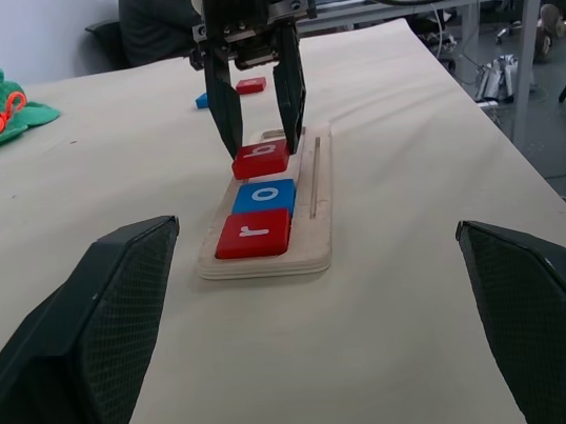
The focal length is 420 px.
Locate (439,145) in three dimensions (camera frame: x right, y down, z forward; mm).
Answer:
(103, -44, 272)

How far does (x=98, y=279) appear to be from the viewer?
67 millimetres

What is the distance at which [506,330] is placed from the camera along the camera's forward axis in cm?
8.1

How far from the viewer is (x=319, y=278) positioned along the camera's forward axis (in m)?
0.18

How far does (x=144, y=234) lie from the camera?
0.276 feet

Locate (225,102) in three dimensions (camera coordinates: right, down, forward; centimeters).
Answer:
(-3.4, -6.5, 24.6)

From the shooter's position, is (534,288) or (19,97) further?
(19,97)

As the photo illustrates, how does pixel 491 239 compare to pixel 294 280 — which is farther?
pixel 294 280

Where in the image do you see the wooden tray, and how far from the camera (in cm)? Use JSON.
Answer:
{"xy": [315, 205], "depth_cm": 21.2}

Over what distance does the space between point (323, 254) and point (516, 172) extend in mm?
128

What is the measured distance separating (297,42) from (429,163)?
0.11m

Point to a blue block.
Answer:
(204, 99)

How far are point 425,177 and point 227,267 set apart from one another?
0.421 feet

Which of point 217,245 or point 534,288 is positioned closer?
point 534,288

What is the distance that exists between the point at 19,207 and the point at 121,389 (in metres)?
0.29

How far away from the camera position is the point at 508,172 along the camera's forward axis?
227 mm

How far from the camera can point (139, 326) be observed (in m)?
0.08

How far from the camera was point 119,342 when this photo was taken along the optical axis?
0.224 ft

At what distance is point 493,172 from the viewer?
0.754 ft
